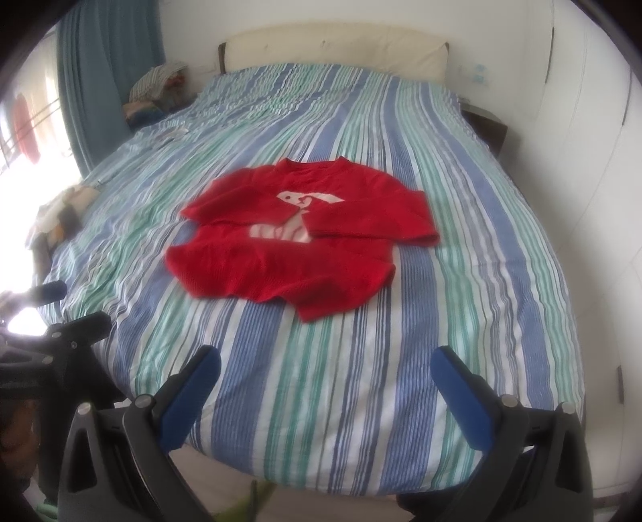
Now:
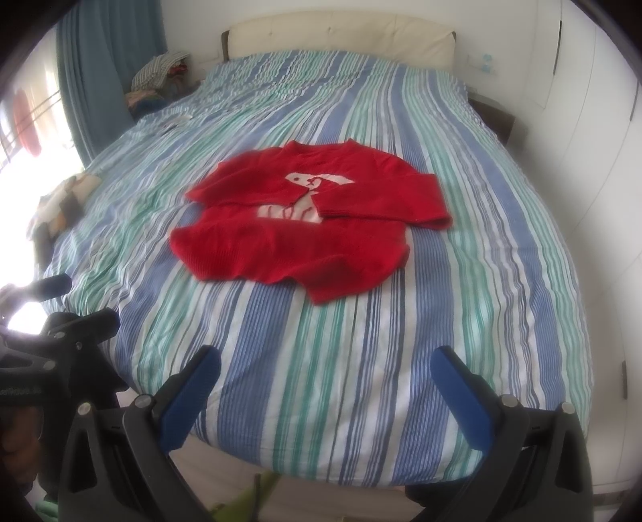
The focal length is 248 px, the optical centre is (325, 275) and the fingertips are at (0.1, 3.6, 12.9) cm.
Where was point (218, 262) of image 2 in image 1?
[211, 281]
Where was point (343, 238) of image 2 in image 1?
[331, 258]
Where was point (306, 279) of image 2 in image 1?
[294, 298]
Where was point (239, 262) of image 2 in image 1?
[231, 281]
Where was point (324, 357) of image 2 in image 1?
[312, 373]
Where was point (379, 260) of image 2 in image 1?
[365, 279]
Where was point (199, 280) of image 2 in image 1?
[193, 298]
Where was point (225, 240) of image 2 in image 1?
[218, 259]
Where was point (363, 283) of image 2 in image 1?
[350, 302]
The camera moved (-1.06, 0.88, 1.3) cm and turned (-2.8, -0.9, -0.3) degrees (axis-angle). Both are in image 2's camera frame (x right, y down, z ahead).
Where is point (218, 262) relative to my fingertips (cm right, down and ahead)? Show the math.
Same point in image 1: (211, 281)
Lens distortion: small
Corrected for the turn = (211, 281) rotated by (2.8, 0.9, 0.3) degrees = (216, 268)
Disparity in y = 268 - 262 = 6 px, too small to triangulate
Depth ~ 32.0 cm
Right of the camera ~ -14.8 cm
Down from the camera ~ -1.8 cm
Offset = (right, down, depth) - fingertips = (-14.8, -1.8, 32.0) - (0.1, 3.6, 12.9) = (-14.9, -5.4, 19.1) cm
Is that point where the fingertips would close? no
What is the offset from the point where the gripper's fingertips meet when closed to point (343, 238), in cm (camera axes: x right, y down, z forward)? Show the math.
Same point in image 1: (331, 258)
Lens distortion: small
Corrected for the turn = (331, 258) rotated by (2.8, 0.9, 0.3) degrees = (335, 246)
Disparity in x = 335 - 343 = -8 px, too small to triangulate
Depth ~ 32.9 cm
Right of the camera = (x - centre x) * depth / focal length = (343 - 325) * 32.9 / 248 = 2.4 cm
Down from the camera = (y - centre y) * depth / focal length = (238 - 275) * 32.9 / 248 = -4.9 cm
Offset = (right, down, depth) - fingertips = (2.4, -4.9, 32.9) - (0.1, 3.6, 12.9) = (2.3, -8.5, 20.0) cm
Is that point where the fingertips would close? no
